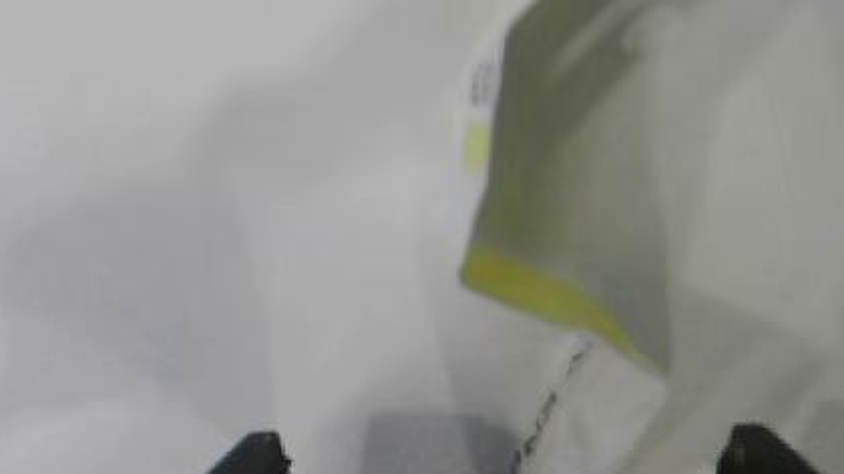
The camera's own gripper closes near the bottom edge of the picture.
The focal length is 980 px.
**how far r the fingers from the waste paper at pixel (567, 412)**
1.8 centimeters

